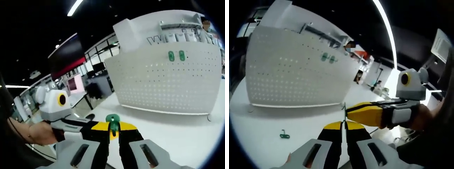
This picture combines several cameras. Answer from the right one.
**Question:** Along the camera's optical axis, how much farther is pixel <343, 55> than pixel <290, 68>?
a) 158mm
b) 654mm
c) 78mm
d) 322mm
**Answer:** a) 158mm

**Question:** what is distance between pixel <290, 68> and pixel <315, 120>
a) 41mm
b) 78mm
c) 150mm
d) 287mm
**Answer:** d) 287mm

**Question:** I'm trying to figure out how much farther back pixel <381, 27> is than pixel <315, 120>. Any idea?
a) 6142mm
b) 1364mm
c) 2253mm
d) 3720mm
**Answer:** b) 1364mm

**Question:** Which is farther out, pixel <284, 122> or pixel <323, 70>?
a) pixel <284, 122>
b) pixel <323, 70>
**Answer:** b) pixel <323, 70>

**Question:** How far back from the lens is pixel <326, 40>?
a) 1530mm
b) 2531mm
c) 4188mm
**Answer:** b) 2531mm

